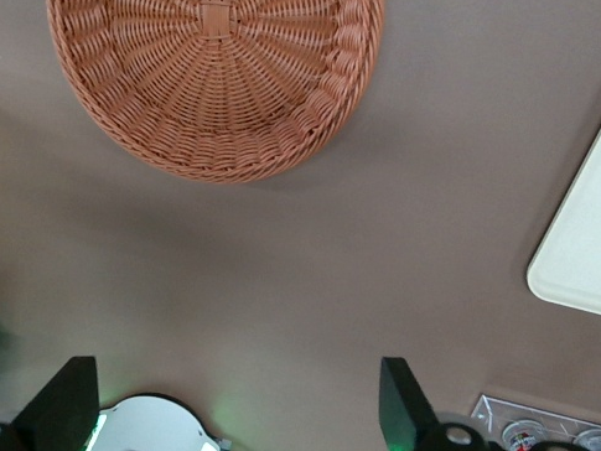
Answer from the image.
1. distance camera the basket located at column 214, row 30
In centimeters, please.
44.2cm.
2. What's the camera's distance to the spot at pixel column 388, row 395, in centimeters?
13.9cm.
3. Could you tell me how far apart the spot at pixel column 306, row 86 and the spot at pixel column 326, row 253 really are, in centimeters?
19.1cm.
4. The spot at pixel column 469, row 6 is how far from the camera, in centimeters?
43.3cm.
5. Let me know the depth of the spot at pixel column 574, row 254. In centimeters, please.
52.9cm.
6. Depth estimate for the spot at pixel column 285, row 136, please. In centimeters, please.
46.5cm.
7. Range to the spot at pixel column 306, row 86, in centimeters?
46.3cm.
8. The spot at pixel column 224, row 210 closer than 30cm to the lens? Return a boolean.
False
